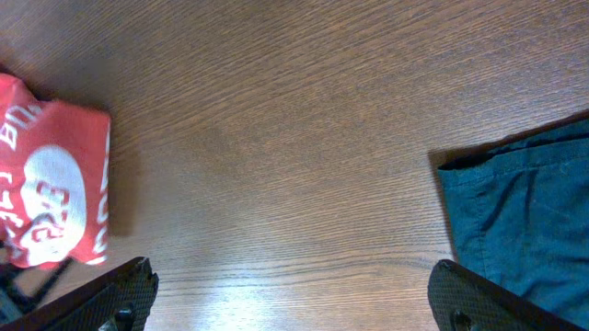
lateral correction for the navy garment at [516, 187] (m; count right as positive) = 0.150
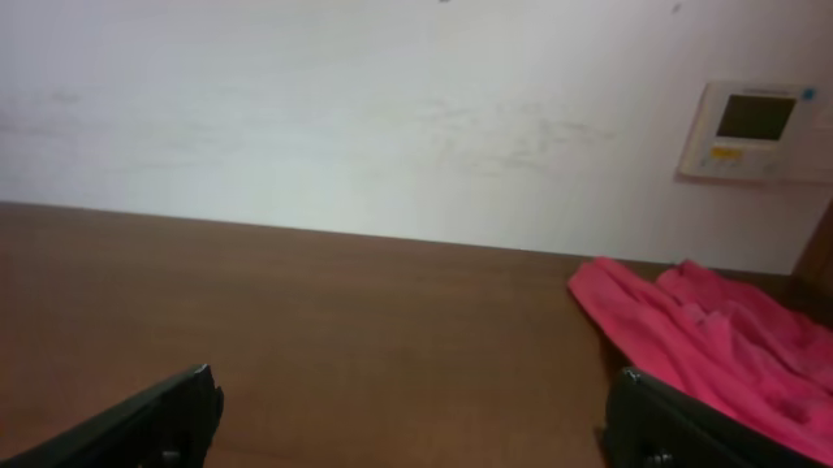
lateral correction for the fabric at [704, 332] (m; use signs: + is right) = 0.283
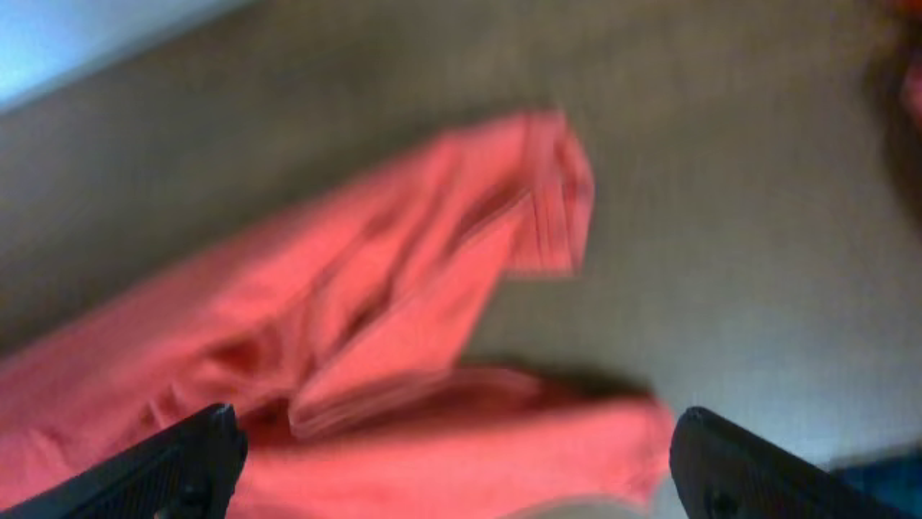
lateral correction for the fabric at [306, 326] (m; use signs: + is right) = -0.086
